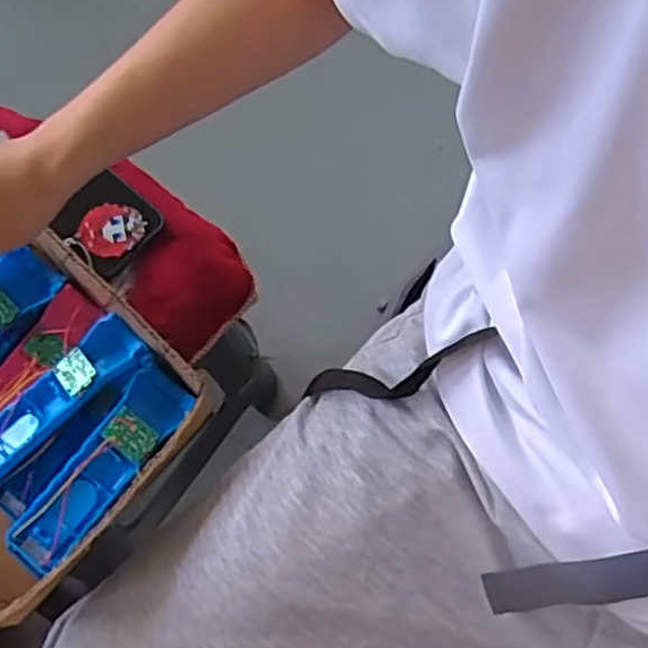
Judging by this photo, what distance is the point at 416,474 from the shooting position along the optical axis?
1.555 ft

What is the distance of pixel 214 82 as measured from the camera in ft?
1.453

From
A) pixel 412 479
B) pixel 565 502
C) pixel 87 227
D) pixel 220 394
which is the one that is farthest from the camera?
pixel 220 394

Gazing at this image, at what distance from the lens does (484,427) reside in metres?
0.446

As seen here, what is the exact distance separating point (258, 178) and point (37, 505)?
55.9 cm

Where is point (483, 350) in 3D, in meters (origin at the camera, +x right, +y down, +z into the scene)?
(0.094, 0.015, 0.439)

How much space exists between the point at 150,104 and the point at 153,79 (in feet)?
0.056

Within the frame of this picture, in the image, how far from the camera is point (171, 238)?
62.9cm

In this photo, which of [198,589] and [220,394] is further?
[220,394]

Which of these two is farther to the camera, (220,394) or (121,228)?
(220,394)

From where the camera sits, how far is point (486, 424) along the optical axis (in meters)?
0.444

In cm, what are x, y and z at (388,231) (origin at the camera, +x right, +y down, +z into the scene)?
(9.3, -14.0, 107.3)

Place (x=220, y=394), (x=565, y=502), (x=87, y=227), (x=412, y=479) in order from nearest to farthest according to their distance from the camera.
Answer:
(x=565, y=502) → (x=412, y=479) → (x=87, y=227) → (x=220, y=394)

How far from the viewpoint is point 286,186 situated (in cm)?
97.5

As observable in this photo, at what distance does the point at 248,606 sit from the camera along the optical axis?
19.34 inches

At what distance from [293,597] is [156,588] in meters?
0.101

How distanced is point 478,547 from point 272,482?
0.142 meters

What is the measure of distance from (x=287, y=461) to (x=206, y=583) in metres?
0.098

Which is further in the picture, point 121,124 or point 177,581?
point 177,581

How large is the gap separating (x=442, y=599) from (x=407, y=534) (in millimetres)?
50

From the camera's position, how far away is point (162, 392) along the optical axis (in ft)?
1.786

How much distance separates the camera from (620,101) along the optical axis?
0.224 meters

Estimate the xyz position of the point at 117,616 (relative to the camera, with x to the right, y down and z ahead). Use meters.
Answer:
(-0.149, 0.207, 0.521)
